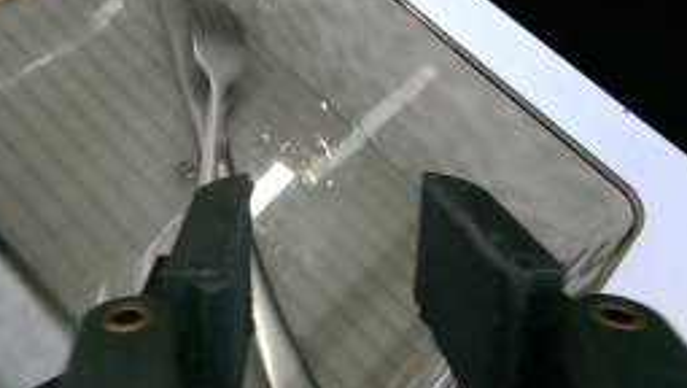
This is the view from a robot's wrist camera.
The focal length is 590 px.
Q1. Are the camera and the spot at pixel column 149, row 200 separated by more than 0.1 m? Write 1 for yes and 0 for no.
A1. 1

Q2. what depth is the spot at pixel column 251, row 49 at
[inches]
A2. approximately 10.8 in

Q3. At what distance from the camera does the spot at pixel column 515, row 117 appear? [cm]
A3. approximately 20.9 cm

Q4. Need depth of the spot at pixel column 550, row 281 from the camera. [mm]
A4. approximately 74 mm

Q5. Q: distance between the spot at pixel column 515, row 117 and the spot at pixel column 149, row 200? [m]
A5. approximately 0.142 m

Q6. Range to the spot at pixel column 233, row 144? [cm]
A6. approximately 25.0 cm

